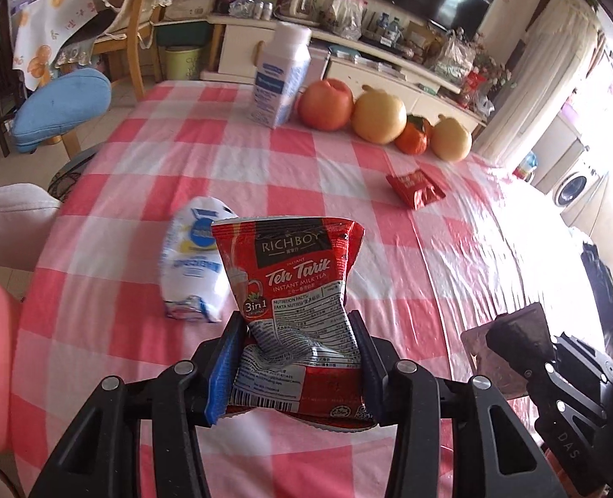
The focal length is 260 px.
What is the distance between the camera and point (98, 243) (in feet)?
0.529

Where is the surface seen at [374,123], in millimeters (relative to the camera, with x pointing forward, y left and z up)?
(312, -92, 168)

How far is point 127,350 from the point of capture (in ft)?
0.429

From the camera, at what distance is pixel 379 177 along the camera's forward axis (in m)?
0.303

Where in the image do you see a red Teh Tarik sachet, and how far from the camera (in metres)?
(297, 311), 0.103 metres

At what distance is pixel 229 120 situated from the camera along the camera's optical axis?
290 millimetres

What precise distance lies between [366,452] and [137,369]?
0.164m

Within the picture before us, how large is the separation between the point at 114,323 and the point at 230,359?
115 millimetres

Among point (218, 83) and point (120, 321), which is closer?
point (120, 321)

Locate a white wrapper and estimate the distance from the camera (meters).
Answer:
(196,264), 0.156 meters

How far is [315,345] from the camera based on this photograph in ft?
0.306

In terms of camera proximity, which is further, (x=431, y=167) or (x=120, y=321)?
(x=431, y=167)

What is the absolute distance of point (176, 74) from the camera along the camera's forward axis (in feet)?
3.422

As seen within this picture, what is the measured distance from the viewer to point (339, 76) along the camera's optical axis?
112.7cm

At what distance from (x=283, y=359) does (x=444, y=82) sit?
66.15 inches

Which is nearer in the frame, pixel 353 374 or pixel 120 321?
pixel 353 374

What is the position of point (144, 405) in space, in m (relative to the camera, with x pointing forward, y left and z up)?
(0.058, 0.050, -0.049)

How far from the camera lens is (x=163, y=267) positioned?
0.153m

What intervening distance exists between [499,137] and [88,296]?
205.4 cm
